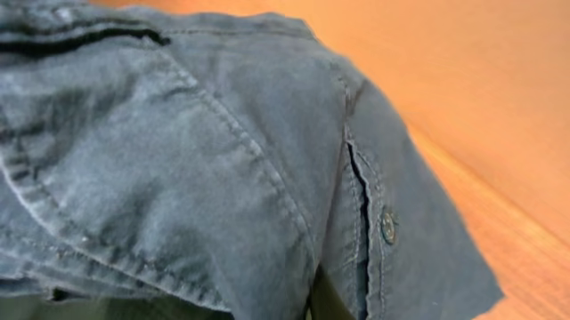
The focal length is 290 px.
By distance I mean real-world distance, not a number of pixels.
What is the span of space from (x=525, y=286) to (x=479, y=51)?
0.256 meters

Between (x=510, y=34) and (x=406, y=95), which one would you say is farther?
(x=406, y=95)

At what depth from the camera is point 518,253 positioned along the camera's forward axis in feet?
1.054

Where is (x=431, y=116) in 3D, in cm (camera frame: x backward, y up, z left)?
(-32.6, 5.0, -16.6)

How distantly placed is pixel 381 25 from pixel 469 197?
223 millimetres

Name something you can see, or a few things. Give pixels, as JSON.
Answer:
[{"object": "small metal rivet", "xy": [389, 226]}]

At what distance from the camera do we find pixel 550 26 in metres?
0.203

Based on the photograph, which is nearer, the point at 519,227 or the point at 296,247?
the point at 296,247

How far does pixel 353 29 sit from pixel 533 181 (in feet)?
0.820

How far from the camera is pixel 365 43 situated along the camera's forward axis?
12.29 inches

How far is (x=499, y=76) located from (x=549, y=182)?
0.437ft

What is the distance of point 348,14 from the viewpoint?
300mm

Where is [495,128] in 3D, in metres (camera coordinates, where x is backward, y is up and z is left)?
(-0.286, 0.032, -0.210)

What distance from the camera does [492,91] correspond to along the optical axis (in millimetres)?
261

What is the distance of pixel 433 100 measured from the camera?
309 mm

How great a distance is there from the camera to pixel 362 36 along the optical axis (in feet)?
1.011

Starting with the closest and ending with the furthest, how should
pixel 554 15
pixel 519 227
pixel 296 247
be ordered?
pixel 296 247 < pixel 554 15 < pixel 519 227

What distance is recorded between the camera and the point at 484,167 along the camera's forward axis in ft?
1.077
